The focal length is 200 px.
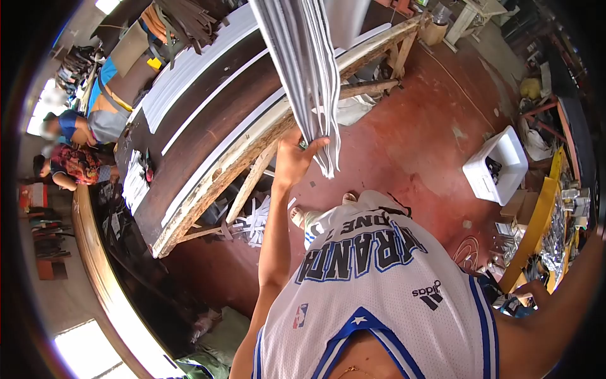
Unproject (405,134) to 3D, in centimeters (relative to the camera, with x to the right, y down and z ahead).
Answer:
(71.8, -43.4, 136.0)

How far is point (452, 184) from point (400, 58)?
1070 millimetres

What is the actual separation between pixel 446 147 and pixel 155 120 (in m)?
1.994

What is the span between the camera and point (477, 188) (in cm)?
119.2

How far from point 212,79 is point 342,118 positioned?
922 mm

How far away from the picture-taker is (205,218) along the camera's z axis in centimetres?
142.0

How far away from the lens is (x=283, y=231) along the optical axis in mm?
379

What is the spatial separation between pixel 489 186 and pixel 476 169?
7.00 inches

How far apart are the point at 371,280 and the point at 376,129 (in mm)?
1364

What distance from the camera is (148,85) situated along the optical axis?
24.41 inches

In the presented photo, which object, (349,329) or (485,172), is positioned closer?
(349,329)

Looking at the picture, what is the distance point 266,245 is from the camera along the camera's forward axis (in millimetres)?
381

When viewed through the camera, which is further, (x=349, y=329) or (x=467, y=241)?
(x=467, y=241)

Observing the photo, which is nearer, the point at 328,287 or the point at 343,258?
the point at 328,287

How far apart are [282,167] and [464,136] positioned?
1806 millimetres

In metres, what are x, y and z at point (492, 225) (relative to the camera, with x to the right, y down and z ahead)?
(1.738, 0.340, 1.267)

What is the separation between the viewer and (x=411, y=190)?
1.351 meters

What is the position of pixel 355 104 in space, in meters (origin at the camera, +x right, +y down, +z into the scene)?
(0.286, -0.585, 1.220)

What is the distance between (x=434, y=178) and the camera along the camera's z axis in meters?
1.334

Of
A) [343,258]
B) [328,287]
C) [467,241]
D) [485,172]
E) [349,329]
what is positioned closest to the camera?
[349,329]

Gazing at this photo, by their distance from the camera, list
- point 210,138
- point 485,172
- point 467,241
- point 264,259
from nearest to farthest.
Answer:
point 264,259 → point 210,138 → point 485,172 → point 467,241

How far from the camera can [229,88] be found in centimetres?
62.4

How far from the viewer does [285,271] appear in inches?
15.46
